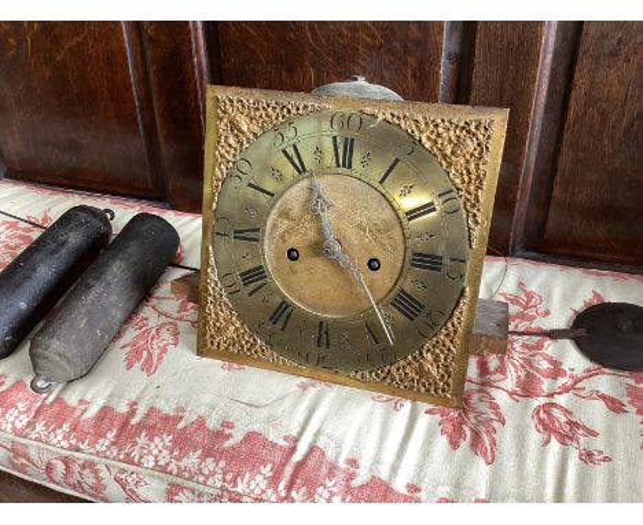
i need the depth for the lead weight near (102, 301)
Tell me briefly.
99.8 centimetres or so.

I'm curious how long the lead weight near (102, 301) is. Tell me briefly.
close to 22.6 centimetres

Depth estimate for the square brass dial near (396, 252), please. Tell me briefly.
The square brass dial near (396, 252) sits about 89.6 centimetres away.

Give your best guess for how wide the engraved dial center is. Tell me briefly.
About 13.8 centimetres, judging by the image.

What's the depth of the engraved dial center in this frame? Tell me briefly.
Close to 90.1 centimetres.

